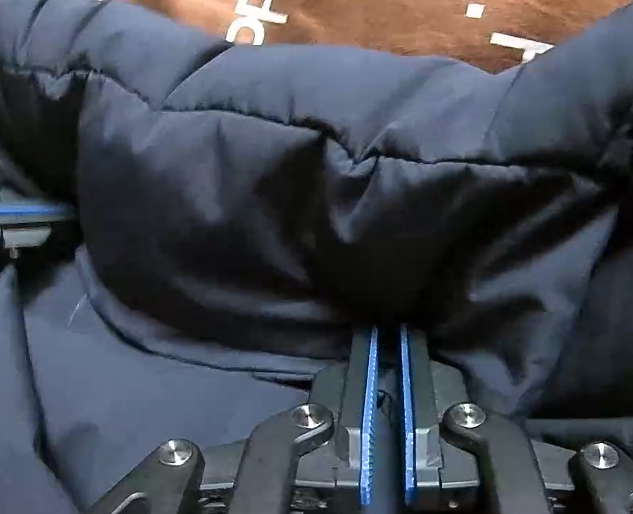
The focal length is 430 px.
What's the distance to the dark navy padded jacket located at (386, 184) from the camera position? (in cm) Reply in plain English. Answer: Somewhere near 8.3 centimetres.
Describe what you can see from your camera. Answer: A dark navy, quilted piece of fabric that looks like a padded jacket fills most of the view, with folds and stitched seams. Your black gripper with metal screws reaches in from the bottom, and part of another blue-edged device shows at the left edge. A brown surface with white markings is visible along the top.
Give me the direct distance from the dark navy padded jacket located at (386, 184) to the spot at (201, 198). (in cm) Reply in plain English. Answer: The distance is about 4.2 centimetres.
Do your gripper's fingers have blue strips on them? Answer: Yes, they do.
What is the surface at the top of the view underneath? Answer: The brown surface with white markings is under the dark padded fabric item.
